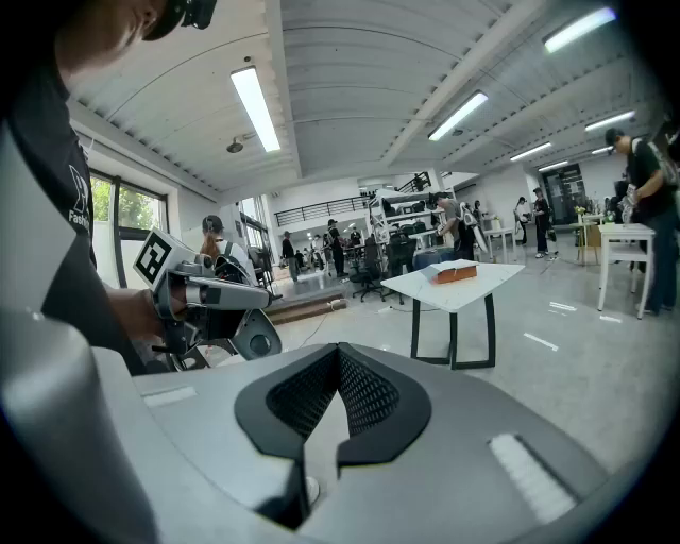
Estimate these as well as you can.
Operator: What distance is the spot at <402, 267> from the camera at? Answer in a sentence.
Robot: It's 2.35 m away.
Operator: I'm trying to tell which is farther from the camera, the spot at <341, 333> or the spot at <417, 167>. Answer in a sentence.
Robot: The spot at <417, 167>, it's more distant.
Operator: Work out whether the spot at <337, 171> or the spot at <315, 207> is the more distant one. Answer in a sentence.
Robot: The spot at <315, 207> is further.
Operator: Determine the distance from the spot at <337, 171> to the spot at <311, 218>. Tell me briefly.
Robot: Roughly 2.11 m in a straight line.
